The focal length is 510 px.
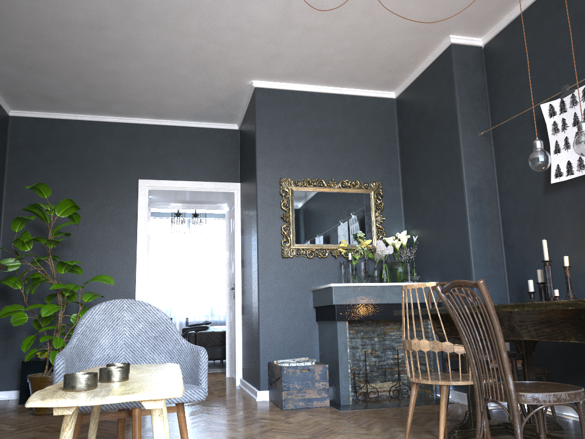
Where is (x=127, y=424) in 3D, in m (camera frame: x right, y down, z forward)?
(-1.16, 1.38, 3.54)

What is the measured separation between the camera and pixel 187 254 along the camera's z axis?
34.7 feet

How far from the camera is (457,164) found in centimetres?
416

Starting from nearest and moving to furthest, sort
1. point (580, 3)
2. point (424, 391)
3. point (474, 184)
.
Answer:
1. point (580, 3)
2. point (474, 184)
3. point (424, 391)

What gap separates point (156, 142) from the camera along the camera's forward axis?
5.81m

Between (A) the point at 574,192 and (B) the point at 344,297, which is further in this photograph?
(B) the point at 344,297

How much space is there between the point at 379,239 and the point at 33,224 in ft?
11.8

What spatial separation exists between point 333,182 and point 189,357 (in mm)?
2914

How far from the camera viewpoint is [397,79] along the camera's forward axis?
502 cm

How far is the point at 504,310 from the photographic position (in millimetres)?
2085

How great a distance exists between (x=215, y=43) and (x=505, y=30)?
2.37m

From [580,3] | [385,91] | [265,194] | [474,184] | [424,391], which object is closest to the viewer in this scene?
[580,3]

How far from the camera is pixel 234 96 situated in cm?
530

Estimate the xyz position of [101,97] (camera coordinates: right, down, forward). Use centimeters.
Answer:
(-197, -134, 523)

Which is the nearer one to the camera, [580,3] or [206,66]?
[580,3]

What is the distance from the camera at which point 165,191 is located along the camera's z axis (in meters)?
6.00

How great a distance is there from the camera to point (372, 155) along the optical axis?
515cm

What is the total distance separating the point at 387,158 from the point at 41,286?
3.80 m

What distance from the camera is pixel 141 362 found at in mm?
2442

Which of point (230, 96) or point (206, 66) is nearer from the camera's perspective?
point (206, 66)

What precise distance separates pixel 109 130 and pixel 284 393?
3574 mm

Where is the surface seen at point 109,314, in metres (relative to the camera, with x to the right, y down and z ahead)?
(-0.88, 0.42, 2.44)

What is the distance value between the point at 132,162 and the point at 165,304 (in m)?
4.78
